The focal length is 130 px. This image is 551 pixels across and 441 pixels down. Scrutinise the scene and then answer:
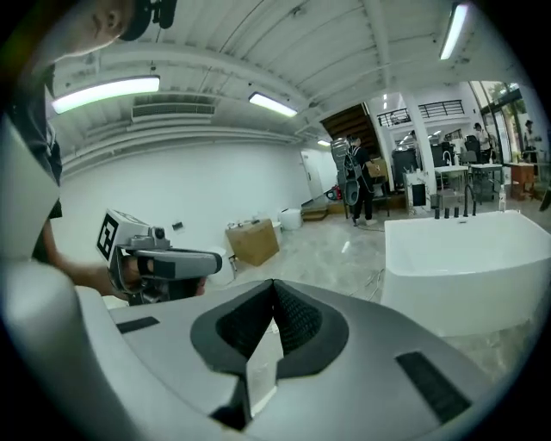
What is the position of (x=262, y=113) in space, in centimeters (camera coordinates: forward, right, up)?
(240.1, -29.0, 228.0)

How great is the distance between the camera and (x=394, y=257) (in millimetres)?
583

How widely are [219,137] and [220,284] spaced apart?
9.359 ft

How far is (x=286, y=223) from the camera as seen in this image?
11.071ft

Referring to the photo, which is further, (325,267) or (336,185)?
(336,185)

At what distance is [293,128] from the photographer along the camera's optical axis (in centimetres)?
344.9

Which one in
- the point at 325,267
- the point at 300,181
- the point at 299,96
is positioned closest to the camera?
the point at 325,267

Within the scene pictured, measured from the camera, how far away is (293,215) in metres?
3.260

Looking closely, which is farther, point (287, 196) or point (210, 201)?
point (287, 196)

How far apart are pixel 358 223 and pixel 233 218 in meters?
2.617

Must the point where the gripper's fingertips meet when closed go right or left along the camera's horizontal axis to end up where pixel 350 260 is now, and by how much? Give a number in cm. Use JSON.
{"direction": "right", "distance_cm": 98.2}

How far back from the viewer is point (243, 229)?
2.150 metres

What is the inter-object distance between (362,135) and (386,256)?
4.149 metres

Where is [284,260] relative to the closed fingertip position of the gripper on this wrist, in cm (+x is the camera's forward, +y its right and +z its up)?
(194.9, 15.5, -64.4)

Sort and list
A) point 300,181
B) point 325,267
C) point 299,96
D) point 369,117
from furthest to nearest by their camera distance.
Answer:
point 300,181 > point 369,117 > point 299,96 > point 325,267

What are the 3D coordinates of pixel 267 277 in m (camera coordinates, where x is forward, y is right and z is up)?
(1.730, -0.114, -0.843)

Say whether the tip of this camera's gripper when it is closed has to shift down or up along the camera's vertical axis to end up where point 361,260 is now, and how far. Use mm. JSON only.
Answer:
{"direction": "down", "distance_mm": 488}

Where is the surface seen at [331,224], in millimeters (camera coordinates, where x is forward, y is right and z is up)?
(2911, 1299, -158)

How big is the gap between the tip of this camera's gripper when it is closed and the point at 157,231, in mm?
191

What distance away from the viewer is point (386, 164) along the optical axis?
2379 millimetres

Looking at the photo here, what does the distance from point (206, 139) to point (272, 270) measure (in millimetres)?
2748

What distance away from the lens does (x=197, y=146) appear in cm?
218.5

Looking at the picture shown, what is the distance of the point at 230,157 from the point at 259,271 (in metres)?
2.435

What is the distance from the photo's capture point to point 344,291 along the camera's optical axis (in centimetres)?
110.3

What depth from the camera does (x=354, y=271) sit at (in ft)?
4.287

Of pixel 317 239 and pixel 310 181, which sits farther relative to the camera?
pixel 310 181

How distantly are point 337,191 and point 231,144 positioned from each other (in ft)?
10.505
